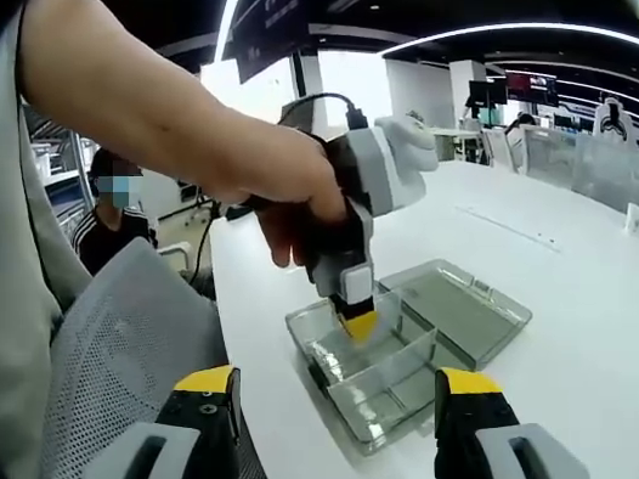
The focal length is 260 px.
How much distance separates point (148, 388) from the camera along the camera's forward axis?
0.609 ft

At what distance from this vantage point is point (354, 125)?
187 millimetres

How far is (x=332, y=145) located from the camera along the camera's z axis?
0.19 m

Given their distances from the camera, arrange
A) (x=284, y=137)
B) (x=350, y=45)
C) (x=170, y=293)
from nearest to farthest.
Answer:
(x=284, y=137) < (x=170, y=293) < (x=350, y=45)

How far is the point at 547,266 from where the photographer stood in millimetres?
307

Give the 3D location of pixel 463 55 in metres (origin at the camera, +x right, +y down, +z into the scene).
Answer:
(3.055, -4.116, 3.869)

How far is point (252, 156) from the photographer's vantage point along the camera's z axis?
0.468ft

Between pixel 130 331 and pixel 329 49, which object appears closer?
pixel 130 331

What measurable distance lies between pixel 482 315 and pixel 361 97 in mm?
5170

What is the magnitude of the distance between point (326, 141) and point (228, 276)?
1.124 feet

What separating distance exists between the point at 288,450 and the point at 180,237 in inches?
138.52

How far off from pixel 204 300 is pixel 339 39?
5040mm

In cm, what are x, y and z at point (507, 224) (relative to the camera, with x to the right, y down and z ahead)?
(41.8, -4.2, 46.4)

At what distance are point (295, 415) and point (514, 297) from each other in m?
0.31

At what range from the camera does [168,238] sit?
3.19 metres

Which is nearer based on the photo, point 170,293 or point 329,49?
point 170,293

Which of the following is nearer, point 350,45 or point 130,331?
point 130,331

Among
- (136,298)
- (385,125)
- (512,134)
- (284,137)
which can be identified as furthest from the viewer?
(512,134)

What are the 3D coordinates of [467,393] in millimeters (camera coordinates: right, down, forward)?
(56, 58, 73)

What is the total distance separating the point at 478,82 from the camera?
110.42 inches

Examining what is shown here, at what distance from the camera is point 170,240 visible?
3.14 meters

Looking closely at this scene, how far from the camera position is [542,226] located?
430 millimetres

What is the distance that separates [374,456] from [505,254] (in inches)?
15.36
